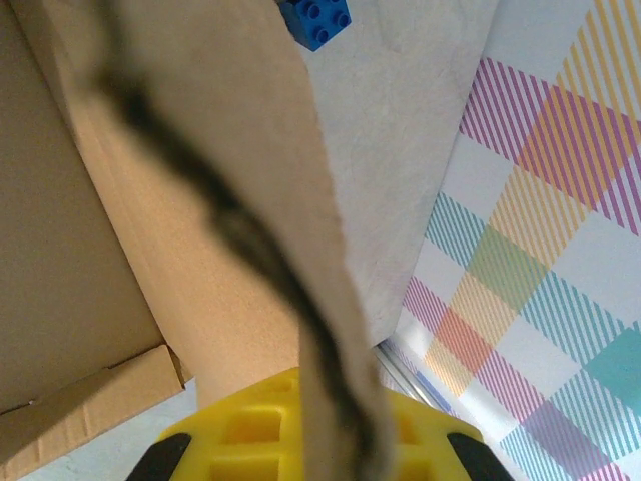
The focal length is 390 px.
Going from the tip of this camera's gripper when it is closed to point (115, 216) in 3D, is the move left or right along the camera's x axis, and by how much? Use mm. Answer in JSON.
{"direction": "left", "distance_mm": 130}

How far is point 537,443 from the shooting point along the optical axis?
1.828ft

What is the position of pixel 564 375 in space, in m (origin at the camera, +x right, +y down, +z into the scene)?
(0.302, 0.162, 0.472)

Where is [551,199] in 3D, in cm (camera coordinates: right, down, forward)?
(24.3, -4.3, 40.2)

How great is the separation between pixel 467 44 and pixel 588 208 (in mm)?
196

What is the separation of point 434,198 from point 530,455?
16.20 inches

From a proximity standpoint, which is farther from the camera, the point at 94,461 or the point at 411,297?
the point at 411,297

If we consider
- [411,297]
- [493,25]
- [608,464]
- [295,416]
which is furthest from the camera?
[411,297]

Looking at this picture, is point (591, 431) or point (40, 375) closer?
point (40, 375)

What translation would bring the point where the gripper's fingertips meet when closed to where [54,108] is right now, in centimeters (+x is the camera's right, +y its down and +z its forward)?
(-14.5, -10.9, 12.3)

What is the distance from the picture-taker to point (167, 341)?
1.093 feet

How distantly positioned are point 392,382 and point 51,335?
654 millimetres

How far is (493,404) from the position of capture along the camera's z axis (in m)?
0.610

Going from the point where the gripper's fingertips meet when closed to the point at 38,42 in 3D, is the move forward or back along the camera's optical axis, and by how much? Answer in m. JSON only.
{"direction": "forward", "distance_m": 0.097}

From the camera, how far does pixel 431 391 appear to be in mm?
753

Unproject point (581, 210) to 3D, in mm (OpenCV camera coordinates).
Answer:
(260, -30, 380)

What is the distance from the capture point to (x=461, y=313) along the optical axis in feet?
1.934

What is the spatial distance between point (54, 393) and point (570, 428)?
0.576 metres

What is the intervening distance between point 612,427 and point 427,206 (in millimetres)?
331

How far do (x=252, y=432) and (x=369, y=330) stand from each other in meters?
0.657

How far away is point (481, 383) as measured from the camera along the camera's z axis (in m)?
0.614

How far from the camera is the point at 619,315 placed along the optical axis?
38.8cm

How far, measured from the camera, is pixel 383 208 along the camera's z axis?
477 mm

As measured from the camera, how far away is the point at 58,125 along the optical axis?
0.222m

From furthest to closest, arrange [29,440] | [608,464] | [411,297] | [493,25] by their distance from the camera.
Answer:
[411,297] > [608,464] > [493,25] > [29,440]

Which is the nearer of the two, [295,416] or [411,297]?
[295,416]

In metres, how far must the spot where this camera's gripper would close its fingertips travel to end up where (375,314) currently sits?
0.596
